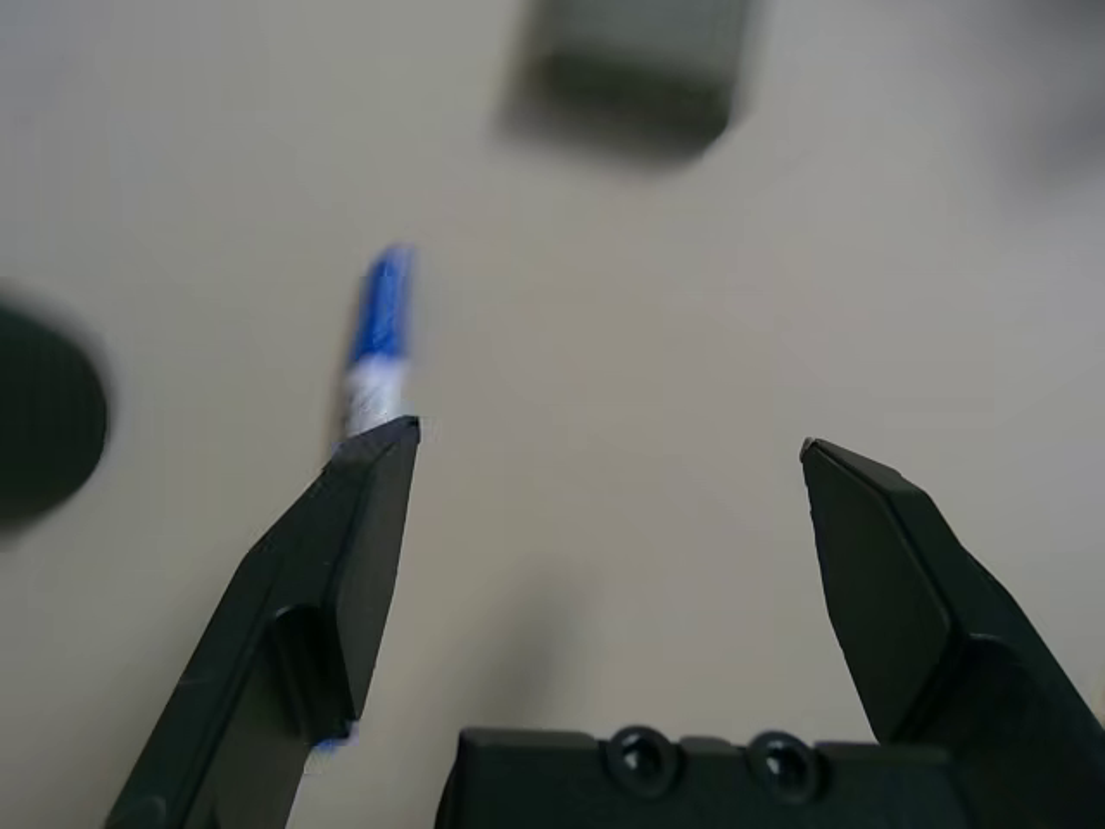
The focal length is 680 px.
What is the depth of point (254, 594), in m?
0.08
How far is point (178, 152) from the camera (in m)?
0.21
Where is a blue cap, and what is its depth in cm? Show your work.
Position in the image: (382, 315)
Edge pixels: (360, 303), (407, 307)
Size in pixels = √((407 - 360)² + (307 - 303)²) = 47 px
Physical size ≈ 1.3 cm
Distance = focal length · physical size / size in pixels = 680 · 1.3 / 47 = 18.8 cm
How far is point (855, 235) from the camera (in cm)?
21.7
